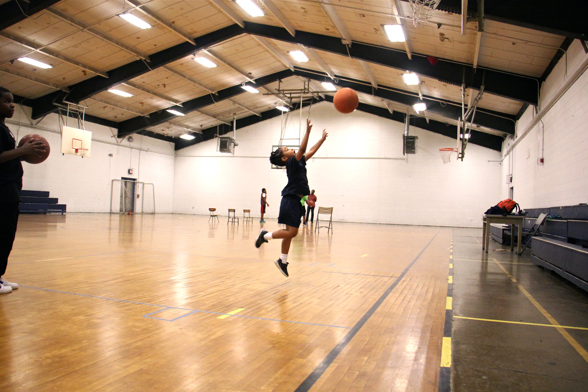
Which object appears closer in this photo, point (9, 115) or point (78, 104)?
point (9, 115)

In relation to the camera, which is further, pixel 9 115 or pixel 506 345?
pixel 9 115

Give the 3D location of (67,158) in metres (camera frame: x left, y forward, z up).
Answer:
(11.81, 19.25, 1.94)

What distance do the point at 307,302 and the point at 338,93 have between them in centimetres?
320

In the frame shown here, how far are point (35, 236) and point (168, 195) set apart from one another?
18349mm

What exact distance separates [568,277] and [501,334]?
256cm

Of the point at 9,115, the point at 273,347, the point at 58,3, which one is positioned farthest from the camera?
the point at 58,3

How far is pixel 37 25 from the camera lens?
38.3ft

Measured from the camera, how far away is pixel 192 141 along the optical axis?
1019 inches

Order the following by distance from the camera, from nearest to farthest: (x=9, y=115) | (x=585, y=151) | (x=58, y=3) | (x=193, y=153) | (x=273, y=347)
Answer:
1. (x=273, y=347)
2. (x=9, y=115)
3. (x=585, y=151)
4. (x=58, y=3)
5. (x=193, y=153)

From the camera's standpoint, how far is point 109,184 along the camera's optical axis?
21.6 metres

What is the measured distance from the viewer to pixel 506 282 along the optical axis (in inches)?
187

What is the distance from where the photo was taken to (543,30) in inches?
265

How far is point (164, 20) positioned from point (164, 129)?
12219mm

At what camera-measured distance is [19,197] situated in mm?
3395

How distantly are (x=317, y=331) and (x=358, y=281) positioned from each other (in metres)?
1.98

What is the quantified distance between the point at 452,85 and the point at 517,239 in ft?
17.8

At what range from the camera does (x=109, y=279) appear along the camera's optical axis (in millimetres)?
4086

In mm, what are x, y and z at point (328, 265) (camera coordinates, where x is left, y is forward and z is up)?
(-533, 5715, -1070)

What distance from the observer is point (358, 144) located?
71.2 feet

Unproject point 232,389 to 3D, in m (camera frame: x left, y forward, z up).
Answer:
(0.29, 1.73, -0.91)

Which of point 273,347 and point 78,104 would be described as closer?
point 273,347

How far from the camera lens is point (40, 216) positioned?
15.9 meters
